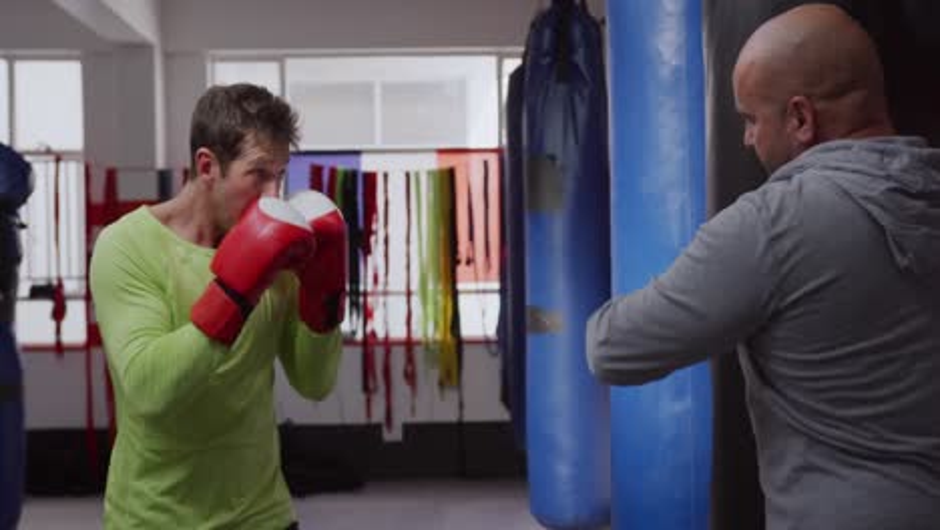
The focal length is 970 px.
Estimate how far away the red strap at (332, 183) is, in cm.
560.9
